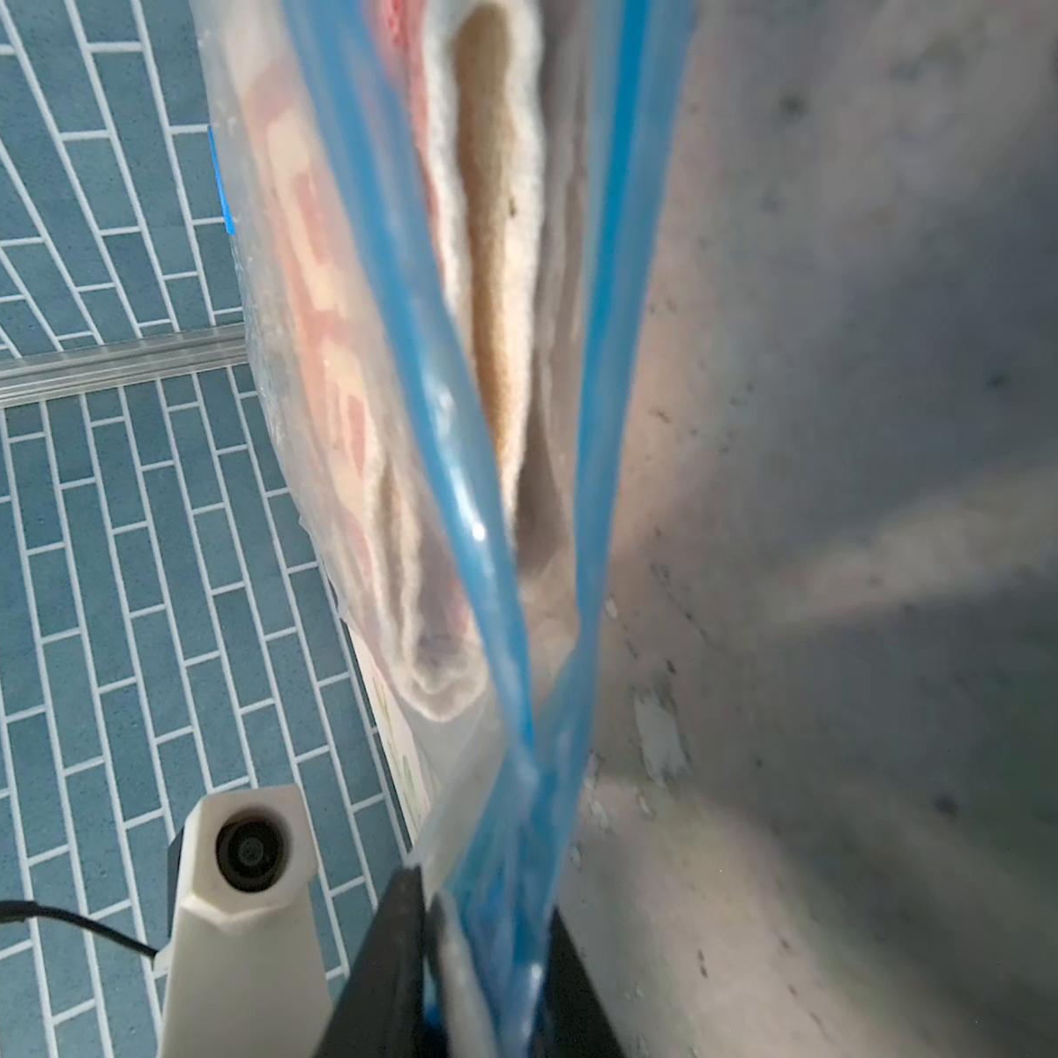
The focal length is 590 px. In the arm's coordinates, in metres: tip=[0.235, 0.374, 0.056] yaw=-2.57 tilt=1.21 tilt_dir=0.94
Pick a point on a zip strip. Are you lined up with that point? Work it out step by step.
Zip strip: at (484, 970)
Spot straight below the gripper: (681, 785)
Offset right in the image: about 0.013 m, after correcting for the viewing angle (in raw pixels, the point is left of the landing spot)
Offset up in the image: about 0.015 m, after correcting for the viewing angle (in raw pixels, the point is below the landing spot)
Image right, in the arm's axes = (cos(yaw), sin(yaw)) = (cos(-2.57), sin(-2.57)) = (-0.841, -0.541)
Image up, in the arm's axes = (-sin(yaw), cos(yaw)) = (0.541, -0.841)
Move = offset right * image right + offset up * image up = 0.013 * (-0.841, -0.541) + 0.015 * (0.541, -0.841) = (-0.003, -0.020) m
New position = tip + move = (0.235, 0.374) + (-0.003, -0.020) = (0.232, 0.354) m
Distance to move = sqrt((-0.003)^2 + (-0.020)^2) = 0.02022 m
Lined up (within 0.02 m)? 0.02022 >= 0.02, so no
